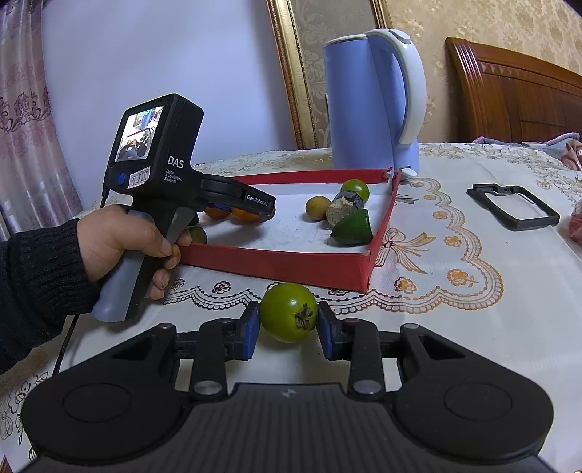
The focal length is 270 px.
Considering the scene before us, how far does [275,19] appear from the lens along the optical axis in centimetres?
69.3

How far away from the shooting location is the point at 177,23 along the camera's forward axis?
0.781 metres

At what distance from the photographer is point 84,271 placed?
0.167 meters

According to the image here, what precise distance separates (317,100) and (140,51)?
0.810m

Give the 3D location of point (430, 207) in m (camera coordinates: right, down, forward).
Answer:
(0.171, -0.041, 0.291)

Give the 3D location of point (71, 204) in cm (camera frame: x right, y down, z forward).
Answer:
(-121.0, -20.9, 116.7)

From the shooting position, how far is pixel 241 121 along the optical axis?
0.990 meters

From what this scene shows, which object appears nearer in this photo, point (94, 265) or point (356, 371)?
point (356, 371)

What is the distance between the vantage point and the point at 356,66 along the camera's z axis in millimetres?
318

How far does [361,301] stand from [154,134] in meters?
0.197

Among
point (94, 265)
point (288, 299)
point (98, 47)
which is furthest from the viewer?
point (98, 47)

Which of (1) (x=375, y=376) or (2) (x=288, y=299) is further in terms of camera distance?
(2) (x=288, y=299)

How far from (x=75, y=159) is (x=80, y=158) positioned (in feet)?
0.148

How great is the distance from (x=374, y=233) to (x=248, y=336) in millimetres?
199

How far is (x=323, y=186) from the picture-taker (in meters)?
0.370

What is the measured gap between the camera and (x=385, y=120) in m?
0.342

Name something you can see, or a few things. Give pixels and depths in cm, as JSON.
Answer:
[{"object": "green round fruit", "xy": [289, 317], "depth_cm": 12.7}, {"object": "tray", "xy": [291, 262], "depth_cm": 20.7}]

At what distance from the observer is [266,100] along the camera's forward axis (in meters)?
0.940
